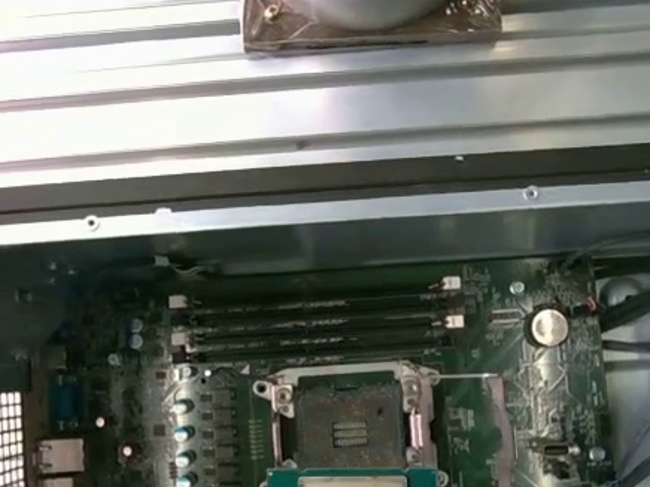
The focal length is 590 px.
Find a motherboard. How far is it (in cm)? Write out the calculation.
Location: (194, 383)
Endpoints: (38, 454), (607, 431)
Size in the image = sqrt((607 - 38)^2 + (454 - 431)^2) = 569 px
Physical size ≈ 30.0 cm
Depth = focal length * physical size / size in the image = 590 * 30.0 / 569 = 31.1 cm
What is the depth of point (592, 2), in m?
0.366
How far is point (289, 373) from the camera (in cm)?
32.7
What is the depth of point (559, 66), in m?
0.363
